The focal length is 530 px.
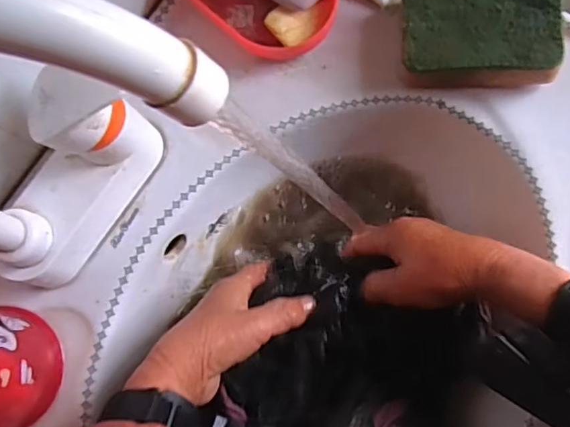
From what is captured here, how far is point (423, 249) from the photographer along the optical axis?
0.333m

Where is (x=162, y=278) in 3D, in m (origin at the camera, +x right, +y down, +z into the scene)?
(-0.092, 0.051, 0.417)

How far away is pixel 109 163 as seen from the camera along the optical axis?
36.3cm

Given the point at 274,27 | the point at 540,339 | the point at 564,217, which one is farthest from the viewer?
the point at 274,27

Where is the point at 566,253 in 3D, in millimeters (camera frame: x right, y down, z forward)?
(192, 27, 342)

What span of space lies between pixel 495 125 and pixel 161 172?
245mm

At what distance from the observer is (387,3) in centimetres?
39.8

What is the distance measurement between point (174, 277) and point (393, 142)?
8.47 inches

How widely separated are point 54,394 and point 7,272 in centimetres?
8.9

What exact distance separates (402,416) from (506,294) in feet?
0.364

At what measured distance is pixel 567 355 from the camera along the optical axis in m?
0.267

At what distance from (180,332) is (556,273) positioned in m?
0.231

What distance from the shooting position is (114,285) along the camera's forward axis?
386 millimetres

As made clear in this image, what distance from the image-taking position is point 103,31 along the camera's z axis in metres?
0.150

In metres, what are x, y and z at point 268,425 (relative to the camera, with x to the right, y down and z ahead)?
(-0.011, 0.150, 0.372)

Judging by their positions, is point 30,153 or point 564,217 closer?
point 564,217

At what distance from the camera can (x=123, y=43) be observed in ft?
0.503

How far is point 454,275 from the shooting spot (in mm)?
318

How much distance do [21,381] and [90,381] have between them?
50 mm

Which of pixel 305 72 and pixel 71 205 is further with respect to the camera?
pixel 305 72

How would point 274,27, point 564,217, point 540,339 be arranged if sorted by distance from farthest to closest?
point 274,27 > point 564,217 > point 540,339

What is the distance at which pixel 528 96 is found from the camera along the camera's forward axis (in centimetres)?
37.2

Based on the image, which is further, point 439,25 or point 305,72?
point 305,72
